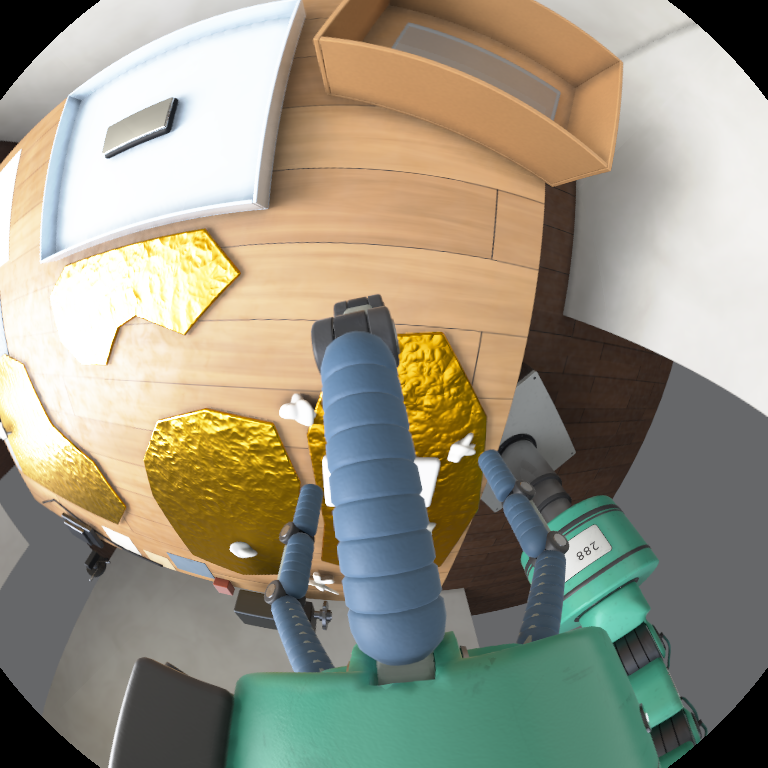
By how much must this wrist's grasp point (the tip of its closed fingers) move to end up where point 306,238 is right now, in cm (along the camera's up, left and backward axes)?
(24.6, 11.9, -20.5)

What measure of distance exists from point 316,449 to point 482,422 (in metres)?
0.31

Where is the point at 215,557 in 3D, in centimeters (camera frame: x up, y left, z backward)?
(-53.0, 51.5, -66.2)

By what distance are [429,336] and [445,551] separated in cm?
57.9

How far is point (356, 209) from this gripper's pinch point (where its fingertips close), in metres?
0.35

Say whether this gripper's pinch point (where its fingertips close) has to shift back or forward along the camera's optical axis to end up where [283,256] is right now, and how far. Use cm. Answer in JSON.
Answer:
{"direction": "forward", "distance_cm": 21.2}

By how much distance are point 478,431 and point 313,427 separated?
0.30 m

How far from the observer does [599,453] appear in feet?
5.12

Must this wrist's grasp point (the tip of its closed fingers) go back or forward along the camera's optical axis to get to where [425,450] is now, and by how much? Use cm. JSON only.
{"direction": "forward", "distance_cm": 35.1}

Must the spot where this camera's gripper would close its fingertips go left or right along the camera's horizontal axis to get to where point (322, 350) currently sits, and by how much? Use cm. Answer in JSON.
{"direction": "left", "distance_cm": 1.7}

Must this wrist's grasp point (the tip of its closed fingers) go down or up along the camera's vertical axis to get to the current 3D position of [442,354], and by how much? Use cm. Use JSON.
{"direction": "up", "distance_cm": 7.8}

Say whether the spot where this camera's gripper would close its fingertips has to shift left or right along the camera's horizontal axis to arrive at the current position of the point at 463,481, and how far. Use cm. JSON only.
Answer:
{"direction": "right", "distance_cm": 16.3}

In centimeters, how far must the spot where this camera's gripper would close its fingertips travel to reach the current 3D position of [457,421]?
35.6

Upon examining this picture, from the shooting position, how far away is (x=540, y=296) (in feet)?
3.72

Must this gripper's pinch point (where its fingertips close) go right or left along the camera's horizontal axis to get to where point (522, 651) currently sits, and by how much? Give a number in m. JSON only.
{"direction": "right", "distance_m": 0.017}

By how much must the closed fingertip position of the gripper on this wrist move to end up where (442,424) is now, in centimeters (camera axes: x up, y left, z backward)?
(-4.2, -10.1, -33.1)

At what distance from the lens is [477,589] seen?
7.096ft

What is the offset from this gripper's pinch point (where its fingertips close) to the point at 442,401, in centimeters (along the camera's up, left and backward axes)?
(0.0, -9.6, -31.2)

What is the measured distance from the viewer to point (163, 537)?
649mm

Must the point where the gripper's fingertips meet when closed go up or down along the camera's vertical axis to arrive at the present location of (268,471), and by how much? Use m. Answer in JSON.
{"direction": "down", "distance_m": 0.145}
